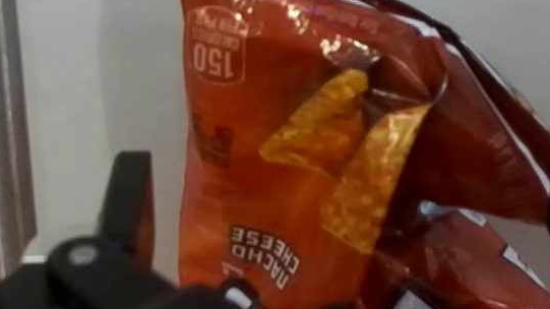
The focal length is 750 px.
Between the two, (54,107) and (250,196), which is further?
(54,107)

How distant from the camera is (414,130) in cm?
17.5

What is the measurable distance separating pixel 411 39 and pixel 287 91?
0.033m

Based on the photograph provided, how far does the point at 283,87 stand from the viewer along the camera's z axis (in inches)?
7.42

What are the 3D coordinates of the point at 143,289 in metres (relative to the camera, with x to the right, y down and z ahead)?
(-0.018, 0.019, 0.105)

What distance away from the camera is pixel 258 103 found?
7.57 inches

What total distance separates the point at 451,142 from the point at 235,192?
0.193 feet

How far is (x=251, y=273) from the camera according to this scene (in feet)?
0.676

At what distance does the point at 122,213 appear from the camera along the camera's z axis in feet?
0.424

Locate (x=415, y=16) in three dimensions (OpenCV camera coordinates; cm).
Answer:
(3.4, -3.3, 18.2)

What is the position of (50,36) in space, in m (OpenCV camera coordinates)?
(-0.072, -0.038, 0.231)

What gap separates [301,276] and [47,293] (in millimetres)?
94

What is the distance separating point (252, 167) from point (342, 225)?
0.030 metres

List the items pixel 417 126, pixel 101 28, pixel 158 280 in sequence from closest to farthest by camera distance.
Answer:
pixel 158 280 → pixel 417 126 → pixel 101 28

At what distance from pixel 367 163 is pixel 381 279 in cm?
3.7

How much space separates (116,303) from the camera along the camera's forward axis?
102 mm

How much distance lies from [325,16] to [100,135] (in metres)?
0.102

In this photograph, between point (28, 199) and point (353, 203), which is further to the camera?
point (28, 199)

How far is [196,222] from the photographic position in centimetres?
21.4

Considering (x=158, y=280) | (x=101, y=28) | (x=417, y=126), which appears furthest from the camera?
(x=101, y=28)

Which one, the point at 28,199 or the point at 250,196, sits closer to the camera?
the point at 250,196

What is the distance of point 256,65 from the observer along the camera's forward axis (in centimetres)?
18.8

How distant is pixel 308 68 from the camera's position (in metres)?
0.185
